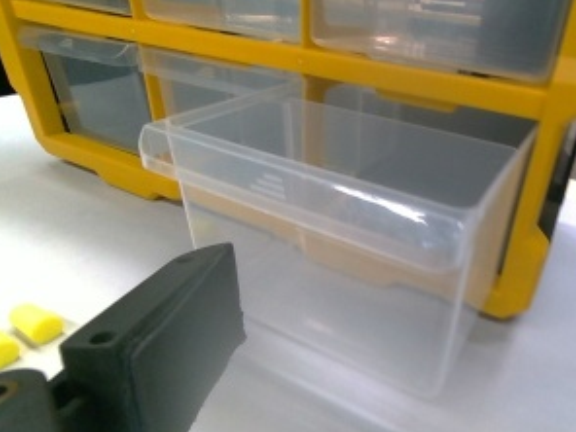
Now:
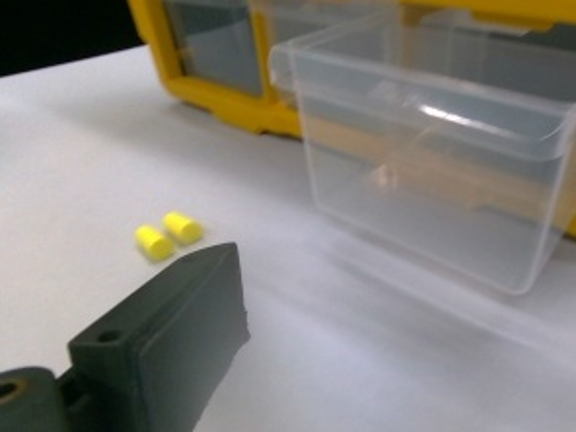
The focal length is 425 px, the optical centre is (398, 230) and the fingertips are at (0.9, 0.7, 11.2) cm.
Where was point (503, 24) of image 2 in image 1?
[409, 101]
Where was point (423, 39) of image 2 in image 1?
[329, 113]
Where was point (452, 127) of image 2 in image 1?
[344, 229]
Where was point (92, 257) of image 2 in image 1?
out of view
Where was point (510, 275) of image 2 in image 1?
[419, 375]
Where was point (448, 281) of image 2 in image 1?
[356, 373]
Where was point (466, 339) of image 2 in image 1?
out of view
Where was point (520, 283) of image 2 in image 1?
[430, 385]
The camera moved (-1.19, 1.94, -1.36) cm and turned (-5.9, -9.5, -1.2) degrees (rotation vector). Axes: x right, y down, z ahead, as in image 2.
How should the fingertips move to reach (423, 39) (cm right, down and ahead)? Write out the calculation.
Match in image 1: (329, 113)
Lens distortion: small
Without the rotation = (329, 113) rotated by (5.9, 9.5, 1.2) degrees = (402, 65)
Parallax in y = 65 - 39 = 26 px
Pixels from centre = 65 - 230 = -165 px
Depth = (focal length * move down - pixels from centre * move ahead) / parallax = (425 * 1.94 - (-165) * (-1.36)) / 26 = (824.5 - 224.4) / 26 = 600.1 / 26 = 23.1 cm
Right of the camera = (x - centre x) * depth / focal length = (423 - 398) * 23.1 / 425 = 1.4 cm
Down from the camera = (y - centre y) * depth / focal length = (39 - 230) * 23.1 / 425 = -10.4 cm
From the fingertips = (right, down, depth) - fingertips = (1.4, -10.4, 23.1) - (0.9, 0.7, 11.2) = (0.5, -11.1, 11.9) cm
Is that point where the fingertips would close? no
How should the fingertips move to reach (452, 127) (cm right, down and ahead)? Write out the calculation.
Match in image 1: (344, 229)
Lens distortion: small
Without the rotation = (344, 229) rotated by (5.9, 9.5, 1.2) degrees = (415, 185)
Parallax in y = 185 - 127 = 58 px
Pixels from centre = 185 - 230 = -45 px
Depth = (focal length * move down - pixels from centre * move ahead) / parallax = (425 * 1.94 - (-45) * (-1.36)) / 58 = (824.5 - 61.2) / 58 = 763.3 / 58 = 13.2 cm
Right of the camera = (x - centre x) * depth / focal length = (452 - 398) * 13.2 / 425 = 1.7 cm
Down from the camera = (y - centre y) * depth / focal length = (127 - 230) * 13.2 / 425 = -3.2 cm
From the fingertips = (right, down, depth) - fingertips = (1.7, -3.2, 13.2) - (0.9, 0.7, 11.2) = (0.8, -3.9, 2.0) cm
Is that point where the fingertips would close? no
